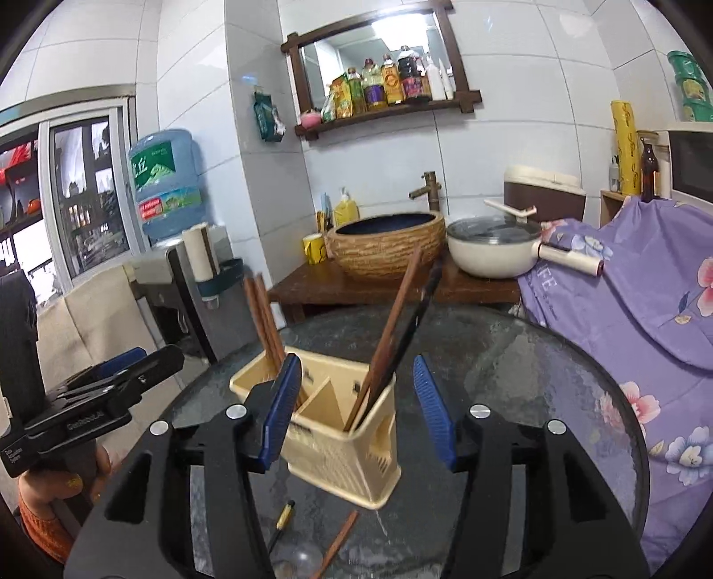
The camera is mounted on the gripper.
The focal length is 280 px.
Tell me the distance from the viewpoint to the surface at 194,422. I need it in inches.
14.7
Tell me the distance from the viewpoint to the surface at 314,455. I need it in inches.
8.2
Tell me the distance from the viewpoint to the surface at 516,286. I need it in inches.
24.3
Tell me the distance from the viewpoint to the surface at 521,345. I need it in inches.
16.6
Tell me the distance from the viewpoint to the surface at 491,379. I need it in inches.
14.6
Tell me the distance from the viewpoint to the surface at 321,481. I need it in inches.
10.0
